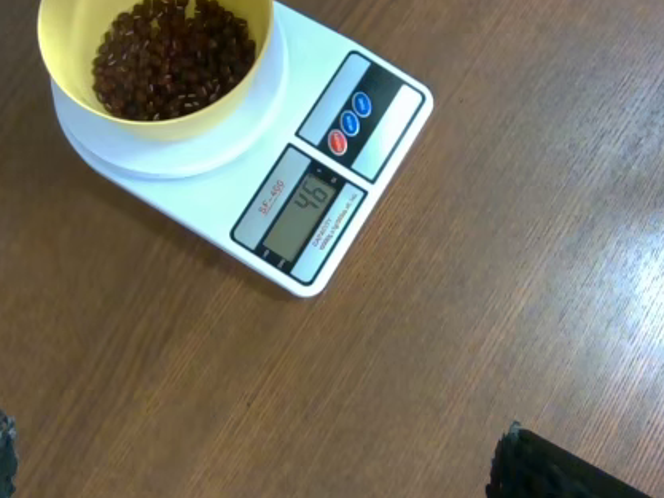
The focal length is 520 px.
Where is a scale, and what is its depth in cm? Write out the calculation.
Position in the image: (269, 183)
Edges: (169, 217), (296, 13)
Span in the image = sqrt((296 - 169)**2 + (217 - 13)**2) = 240 px
Physical span ~ 15.2 cm
Depth = focal length * physical span / span in the image = 520 * 15.2 / 240 = 32.9 cm
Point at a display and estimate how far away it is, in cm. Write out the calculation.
Position in the image: (309, 204)
Edges: (276, 254), (322, 181)
Span in the image = sqrt((322 - 276)**2 + (254 - 181)**2) = 86 px
Physical span ~ 5.1 cm
Depth = focal length * physical span / span in the image = 520 * 5.1 / 86 = 30.8 cm
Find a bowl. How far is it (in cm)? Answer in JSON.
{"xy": [82, 5], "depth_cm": 28.2}
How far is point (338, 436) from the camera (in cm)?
29.4
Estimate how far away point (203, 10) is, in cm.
30.0
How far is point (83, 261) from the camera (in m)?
0.322
